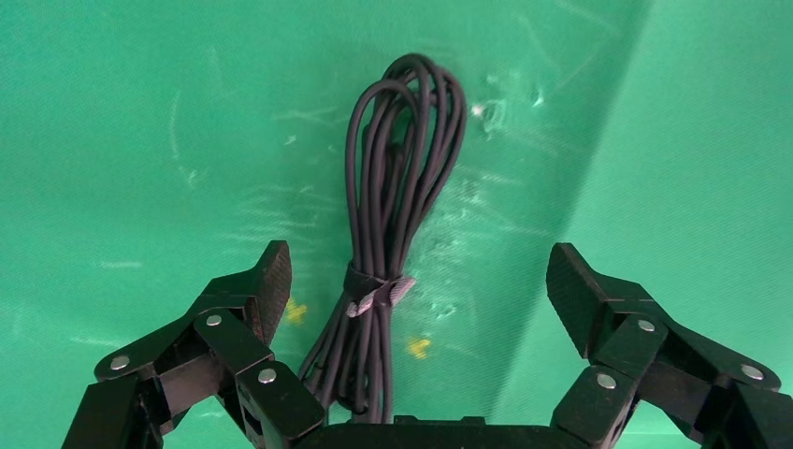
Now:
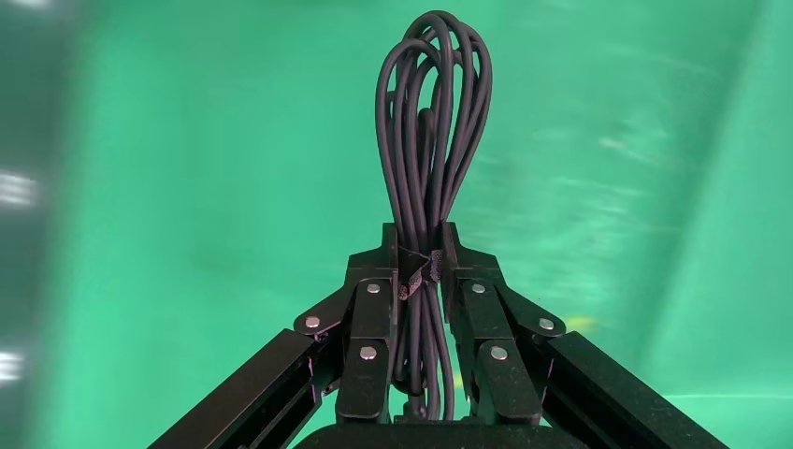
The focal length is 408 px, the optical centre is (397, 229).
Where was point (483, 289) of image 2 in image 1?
on the gripper
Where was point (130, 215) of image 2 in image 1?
out of view
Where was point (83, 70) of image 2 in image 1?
out of view
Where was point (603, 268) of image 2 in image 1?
[456, 278]
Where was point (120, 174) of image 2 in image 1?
out of view
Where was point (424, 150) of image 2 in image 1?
moved
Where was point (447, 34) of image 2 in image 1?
moved
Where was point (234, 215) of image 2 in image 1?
out of view
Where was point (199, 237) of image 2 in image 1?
out of view
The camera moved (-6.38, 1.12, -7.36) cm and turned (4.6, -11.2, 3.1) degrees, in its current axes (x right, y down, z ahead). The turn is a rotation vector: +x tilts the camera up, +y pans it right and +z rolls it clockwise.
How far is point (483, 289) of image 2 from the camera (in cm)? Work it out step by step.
In image 1: it moves with the camera, so can't triangulate
Depth by eye: about 12.0 cm
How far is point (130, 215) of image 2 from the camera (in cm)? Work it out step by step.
In image 1: out of view, so can't triangulate
Depth by eye: about 31.9 cm
